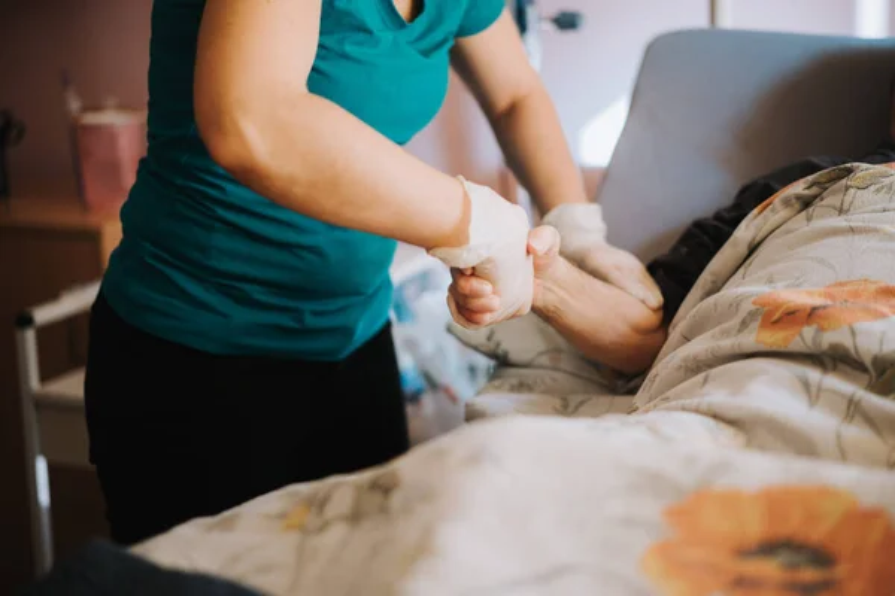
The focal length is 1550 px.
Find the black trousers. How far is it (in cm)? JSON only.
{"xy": [225, 423], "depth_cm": 186.5}
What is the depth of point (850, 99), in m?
2.154
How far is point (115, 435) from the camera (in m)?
1.871
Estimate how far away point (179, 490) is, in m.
1.869
